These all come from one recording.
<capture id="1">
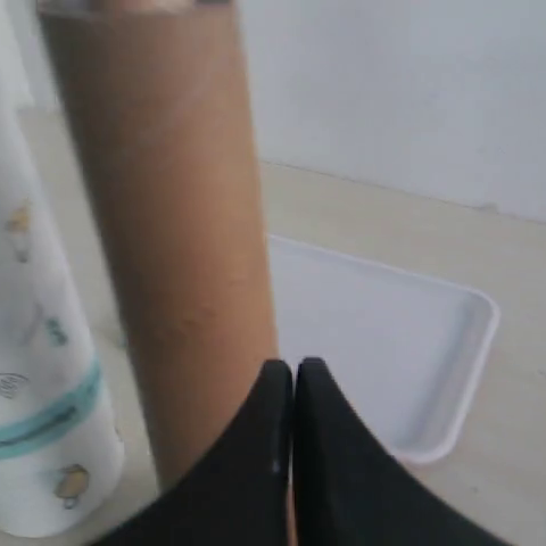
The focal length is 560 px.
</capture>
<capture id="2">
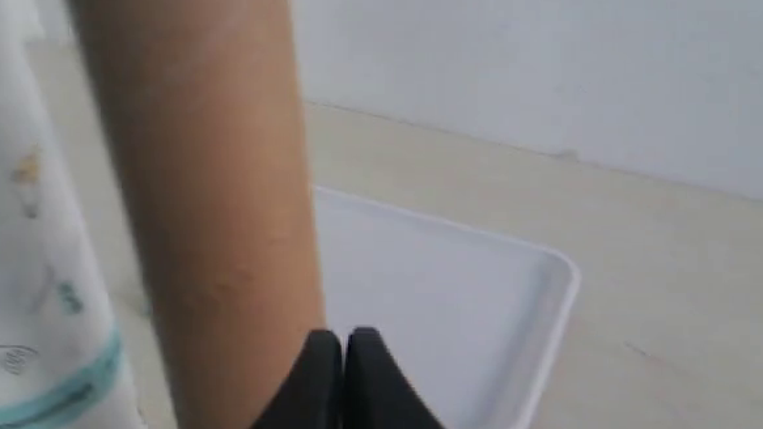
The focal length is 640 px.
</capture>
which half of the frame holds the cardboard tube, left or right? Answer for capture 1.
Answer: Left
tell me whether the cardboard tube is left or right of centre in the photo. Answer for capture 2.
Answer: Left
